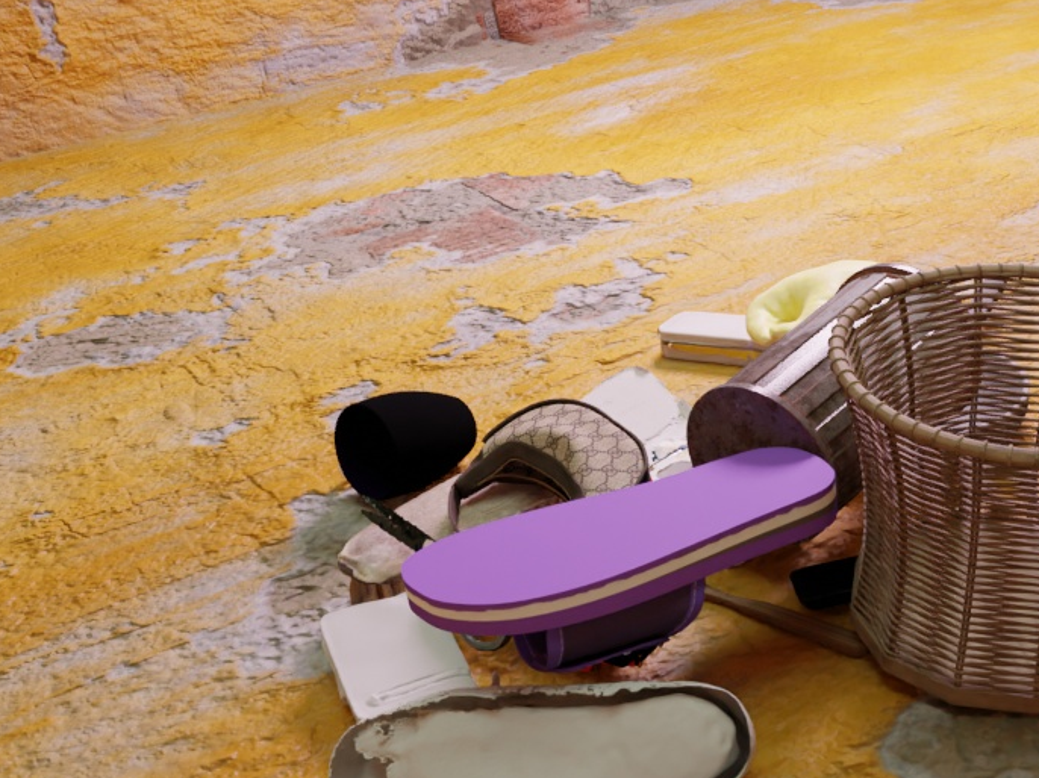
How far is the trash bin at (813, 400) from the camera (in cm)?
99.0
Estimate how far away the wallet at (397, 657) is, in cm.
92.1
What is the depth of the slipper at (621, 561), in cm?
83.7
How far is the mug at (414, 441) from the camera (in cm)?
117.8
